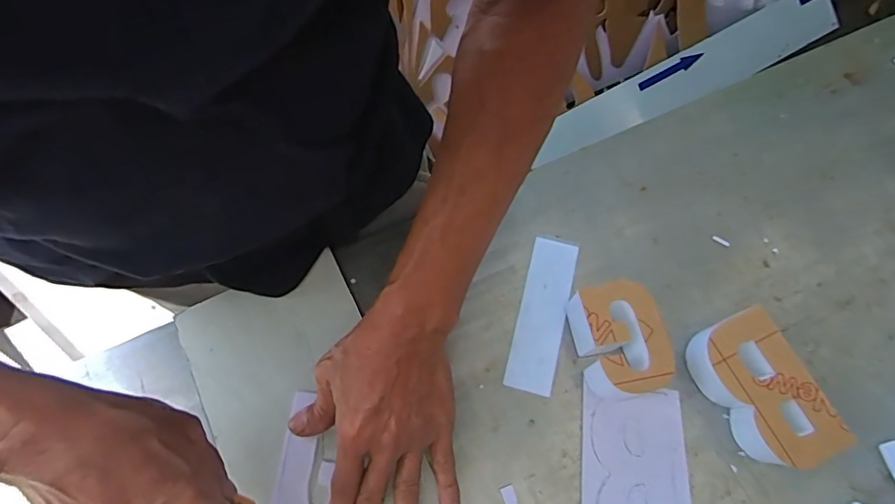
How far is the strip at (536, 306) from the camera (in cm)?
42.8
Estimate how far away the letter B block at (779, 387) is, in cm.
38.3
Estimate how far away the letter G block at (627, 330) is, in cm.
39.7
